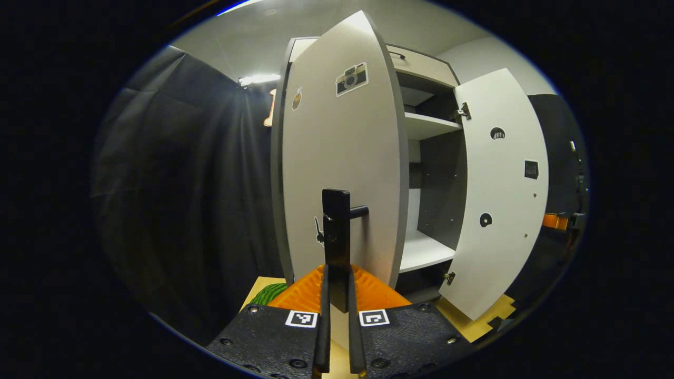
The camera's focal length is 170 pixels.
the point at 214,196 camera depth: 0.673 m
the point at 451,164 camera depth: 0.455 m
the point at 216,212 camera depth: 0.687 m
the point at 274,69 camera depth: 0.876 m
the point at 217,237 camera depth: 0.665 m
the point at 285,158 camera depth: 0.289 m
